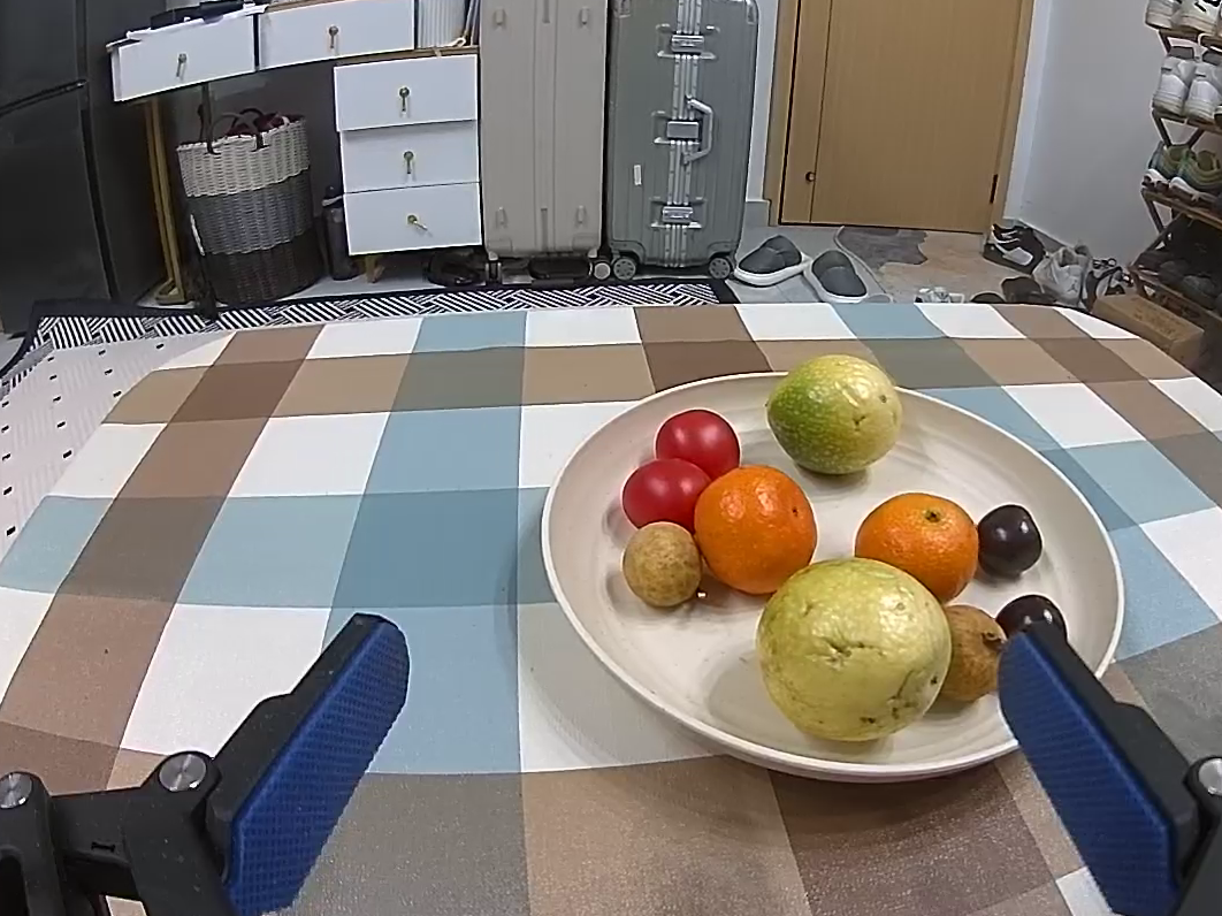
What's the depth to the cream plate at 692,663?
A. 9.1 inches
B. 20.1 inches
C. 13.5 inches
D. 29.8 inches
A
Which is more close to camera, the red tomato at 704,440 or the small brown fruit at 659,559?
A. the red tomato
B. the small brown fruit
B
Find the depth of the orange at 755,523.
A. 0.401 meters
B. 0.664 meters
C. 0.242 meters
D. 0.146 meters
C
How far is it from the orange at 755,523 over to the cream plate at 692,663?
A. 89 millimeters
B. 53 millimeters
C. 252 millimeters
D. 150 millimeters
B
